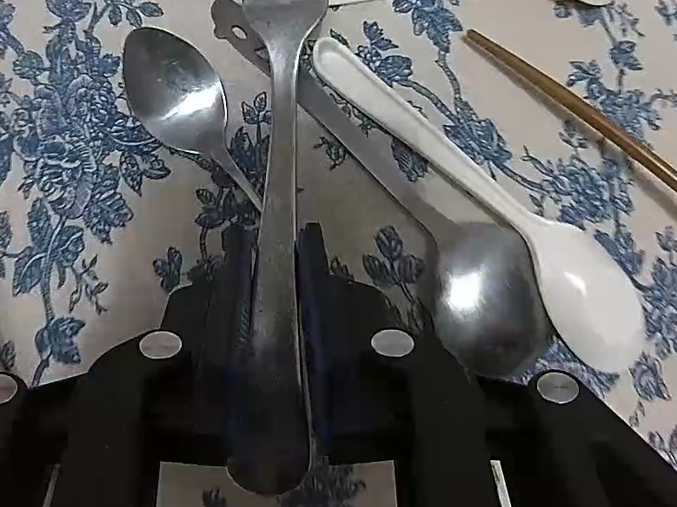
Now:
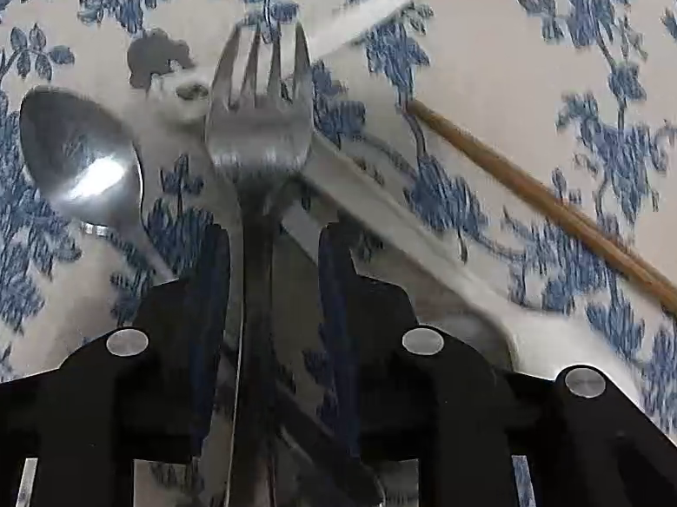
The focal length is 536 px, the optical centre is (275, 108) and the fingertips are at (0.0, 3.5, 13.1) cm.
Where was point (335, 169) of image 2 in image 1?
[388, 103]
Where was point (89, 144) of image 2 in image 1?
[182, 78]
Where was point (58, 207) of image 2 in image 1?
[153, 129]
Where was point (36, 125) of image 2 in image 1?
[136, 59]
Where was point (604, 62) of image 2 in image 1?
[606, 37]
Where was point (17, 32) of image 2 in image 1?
out of view
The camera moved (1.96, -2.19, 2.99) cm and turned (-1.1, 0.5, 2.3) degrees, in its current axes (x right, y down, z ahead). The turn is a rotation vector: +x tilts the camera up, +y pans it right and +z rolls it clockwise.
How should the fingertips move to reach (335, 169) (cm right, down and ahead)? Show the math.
Same point in image 1: (388, 103)
Lens distortion: small
Without the rotation = (388, 103) rotated by (1.1, -0.5, -2.3) degrees = (383, 88)
Disparity in y = 88 - 169 = -81 px
Pixels from centre = 88 - 108 = -20 px
Depth = (focal length * move down - pixels from centre * move ahead) / disparity = (536 * (-2.19) - (-20) * 2.99) / (-81) = (-1173.84 - (-59.8)) / (-81) = -1114.04 / (-81) = 13.8 cm
Right of the camera = (x - centre x) * depth / focal length = (335 - 275) * 13.8 / 536 = 1.5 cm
Down from the camera = (y - centre y) * depth / focal length = (169 - 108) * 13.8 / 536 = 1.6 cm
Offset = (right, down, depth) - fingertips = (1.5, 1.6, 13.8) - (0.0, 3.5, 13.1) = (1.5, -1.9, 0.7) cm
Between the fingers? maybe
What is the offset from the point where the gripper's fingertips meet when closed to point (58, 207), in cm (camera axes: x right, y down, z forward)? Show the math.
Same point in image 1: (153, 129)
Lens distortion: too large to triangulate
Depth: about 13.6 cm
Right of the camera: about -5.9 cm
Down from the camera: about 2.7 cm
Offset = (right, down, depth) - fingertips = (-5.9, 2.7, 13.6) - (0.0, 3.5, 13.1) = (-5.9, -0.8, 0.5) cm
Between the fingers? no
